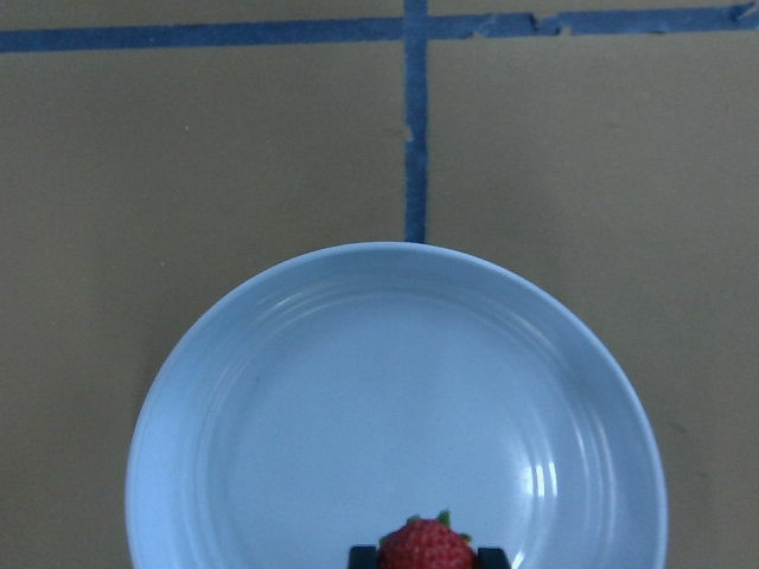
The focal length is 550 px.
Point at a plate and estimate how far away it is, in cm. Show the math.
Pixel: (356, 391)
Endpoints: (142, 405), (642, 405)
Apparent size = 642 − 142 = 500 px
Physical size ≈ 18.6 cm
Distance from the camera = focal length × physical size / apparent size = 550 × 18.6 / 500 = 20.5 cm
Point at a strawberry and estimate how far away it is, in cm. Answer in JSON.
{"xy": [425, 544], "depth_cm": 15.2}
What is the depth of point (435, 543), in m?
0.153
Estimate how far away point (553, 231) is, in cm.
22.4
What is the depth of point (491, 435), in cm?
22.1
